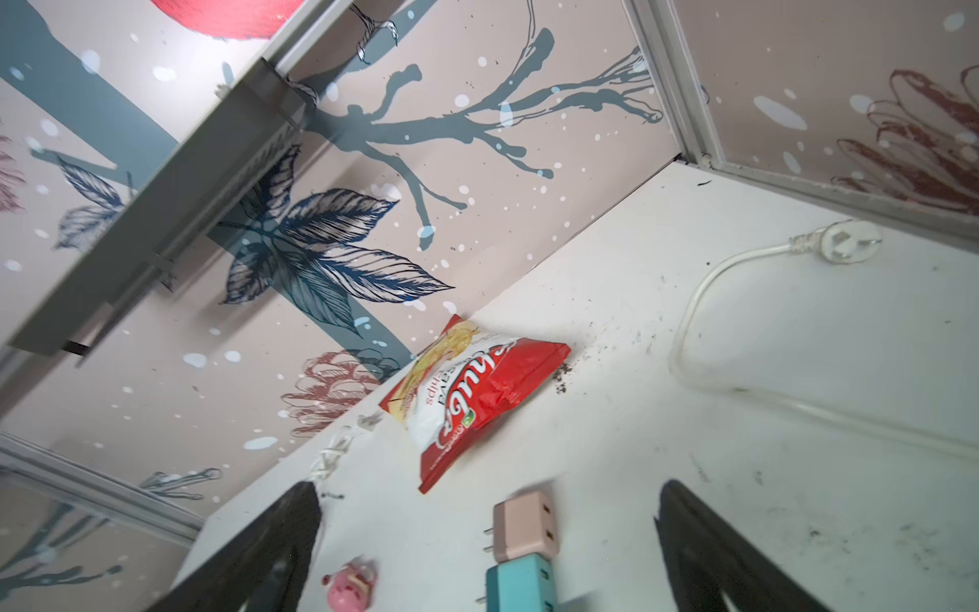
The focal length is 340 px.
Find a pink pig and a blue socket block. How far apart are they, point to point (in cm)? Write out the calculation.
Pink pig: pixel (348, 593), depth ≈ 32.5 cm
Blue socket block: pixel (521, 579), depth ≈ 24.1 cm
Gap across the image ≈ 17.4 cm
Depth gap = 32.5 − 24.1 = 8.4 cm
Straight-line distance = √(gap across the image² + depth gap²) = √(17.4² + 8.4²) = 19.3 cm
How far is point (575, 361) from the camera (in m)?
0.38
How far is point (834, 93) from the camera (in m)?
0.30
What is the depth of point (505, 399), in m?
0.33
